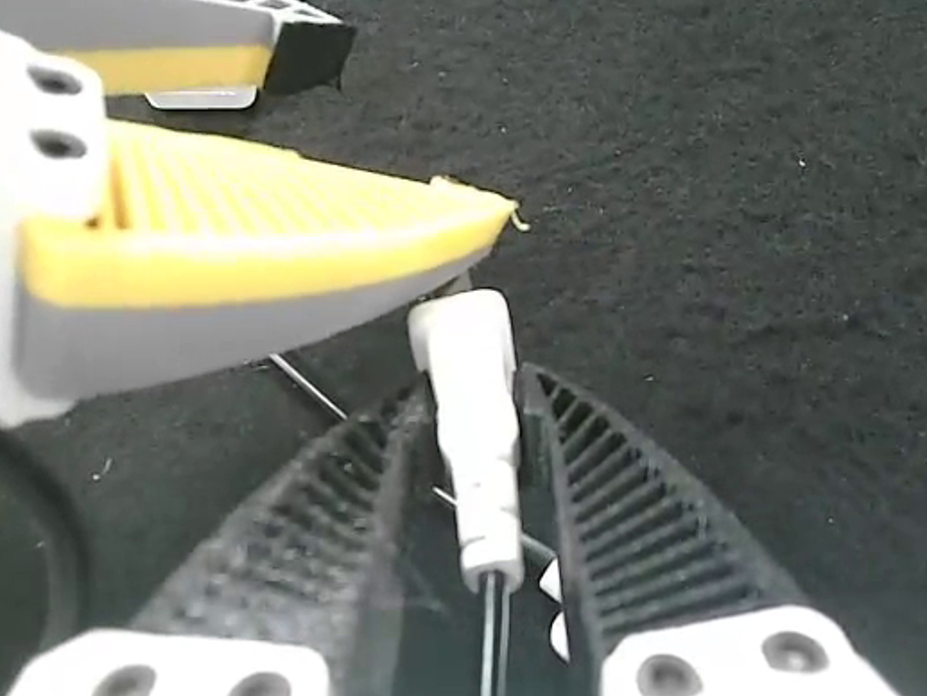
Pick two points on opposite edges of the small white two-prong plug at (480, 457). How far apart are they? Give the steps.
Actual size ≈ 4.0 cm
Edges: (454, 295), (500, 573)
Size in pixels = √((500 − 454)² + (573 − 295)²) = 282 px
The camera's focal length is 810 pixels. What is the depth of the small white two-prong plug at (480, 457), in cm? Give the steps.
Depth = focal length × actual size ÷ size in pixels = 810 × 4.0 ÷ 282 = 11.5 cm
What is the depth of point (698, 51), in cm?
24.4
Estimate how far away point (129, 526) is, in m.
0.18
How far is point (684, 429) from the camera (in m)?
0.19
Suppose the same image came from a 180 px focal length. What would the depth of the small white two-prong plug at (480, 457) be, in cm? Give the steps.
Depth = focal length × actual size ÷ size in pixels = 180 × 4.0 ÷ 282 = 2.6 cm
